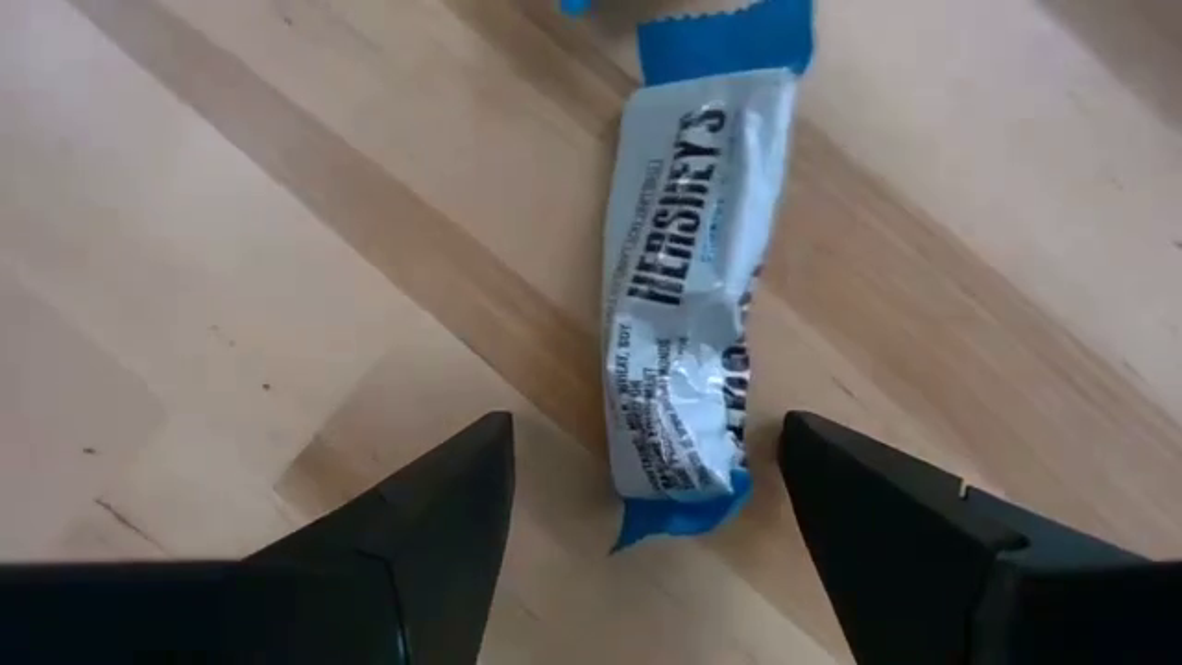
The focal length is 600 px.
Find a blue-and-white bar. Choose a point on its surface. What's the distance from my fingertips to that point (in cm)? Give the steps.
Where the fingertips would meet: at (660, 434), depth ~ 10.9 cm
Blue-and-white bar: at (682, 298), depth ~ 8.8 cm
Forward = object depth - fingertip depth = 8.8 - 10.9 = -2.1 cm
Right of the fingertips ~ 0.1 cm
Down from the fingertips ~ -2.3 cm
Straight-line distance = sqrt(forward**2 + right**2 + down**2) = sqrt((-2.1)**2 + 0.1**2 + (-2.3)**2) = 3.1 cm
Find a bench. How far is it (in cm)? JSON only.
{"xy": [279, 242], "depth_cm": 10.5}
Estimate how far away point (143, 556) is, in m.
0.107
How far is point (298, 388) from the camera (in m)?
0.106
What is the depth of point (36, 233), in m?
0.104
